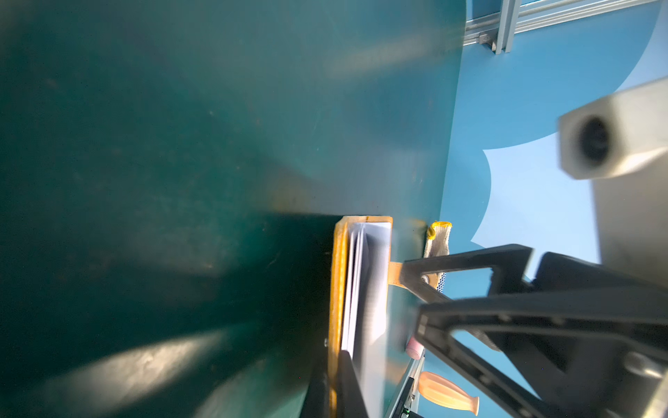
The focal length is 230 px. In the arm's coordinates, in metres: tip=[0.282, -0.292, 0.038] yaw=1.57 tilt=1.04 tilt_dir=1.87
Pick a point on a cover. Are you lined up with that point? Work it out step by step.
Cover: pixel (337, 275)
Spot straight below the gripper: (277, 345)
Gap right in the image ≈ 0.013 m
Gap up in the image ≈ 0.031 m
Image right, in the arm's axes = (cos(yaw), sin(yaw)) = (cos(1.57), sin(1.57)) = (0.001, 1.000)
Image up, in the arm's axes = (-sin(yaw), cos(yaw)) = (-1.000, 0.001)
Move = gap right × image right + gap up × image up = 0.013 × (0.001, 1.000) + 0.031 × (-1.000, 0.001) = (-0.031, 0.013) m
Target = tip + move = (0.282, -0.292) + (-0.031, 0.013) = (0.251, -0.279) m
Length of the move = √((-0.031)² + 0.013²) = 0.034 m
Lined up (within 0.02 m)? 0.034 ≥ 0.02, so no
